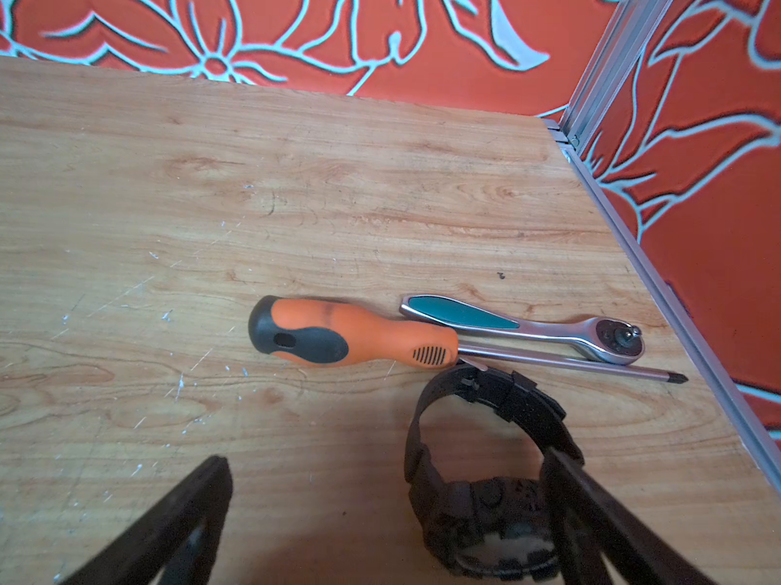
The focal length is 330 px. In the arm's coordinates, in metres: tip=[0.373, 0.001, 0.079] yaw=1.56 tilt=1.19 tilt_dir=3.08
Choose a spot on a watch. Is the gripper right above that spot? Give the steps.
Watch: pixel (477, 517)
Spot straight below the gripper: (370, 513)
Offset right in the image ≈ 0.032 m
Offset up in the image ≈ -0.007 m
Image right, in the arm's axes = (cos(yaw), sin(yaw)) = (cos(1.56), sin(1.56)) = (0.011, 1.000)
Image up, in the arm's axes = (-sin(yaw), cos(yaw)) = (-1.000, 0.011)
Move = offset right × image right + offset up × image up = 0.032 × (0.011, 1.000) + (-0.007) × (-1.000, 0.011) = (0.007, 0.032) m
Goal = tip + move = (0.373, 0.001) + (0.007, 0.032) = (0.380, 0.033) m
Length of the move = √(0.007² + 0.032²) = 0.033 m
Lined up (within 0.02 m)? 0.033 ≥ 0.02, so no
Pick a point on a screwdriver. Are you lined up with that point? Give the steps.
Screwdriver: pixel (354, 335)
Spot straight below the gripper: (370, 513)
Offset right in the image ≈ -0.014 m
Offset up in the image ≈ 0.068 m
Image right, in the arm's axes = (cos(yaw), sin(yaw)) = (cos(1.56), sin(1.56)) = (0.011, 1.000)
Image up, in the arm's axes = (-sin(yaw), cos(yaw)) = (-1.000, 0.011)
Move = offset right × image right + offset up × image up = -0.014 × (0.011, 1.000) + 0.068 × (-1.000, 0.011) = (-0.068, -0.013) m
Goal = tip + move = (0.373, 0.001) + (-0.068, -0.013) = (0.305, -0.012) m
Length of the move = √((-0.068)² + (-0.013)²) = 0.069 m
Lined up (within 0.02 m)? 0.069 ≥ 0.02, so no
